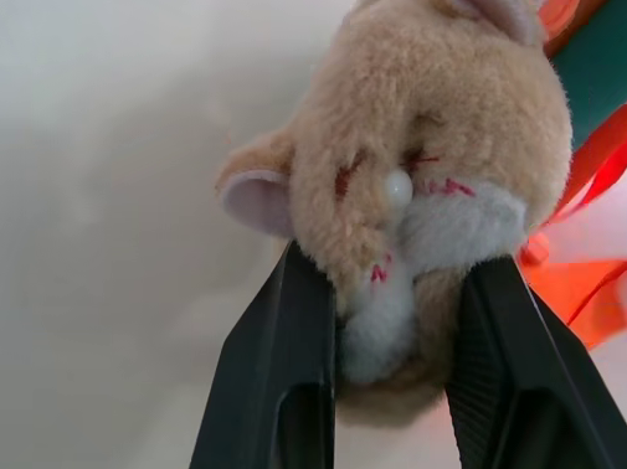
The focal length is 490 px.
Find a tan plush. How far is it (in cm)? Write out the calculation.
Position in the image: (420, 159)
Opposite edges: (307, 92), (502, 255)
Apparent size = √((502 − 307)² + (255 − 92)²) = 254 px
True size ≈ 3.9 cm
Distance from the camera = focal length × true size ÷ apparent size = 490 × 3.9 ÷ 254 = 7.5 cm
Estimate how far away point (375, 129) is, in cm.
7.1
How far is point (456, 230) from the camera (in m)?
0.070
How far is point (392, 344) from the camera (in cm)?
7.1
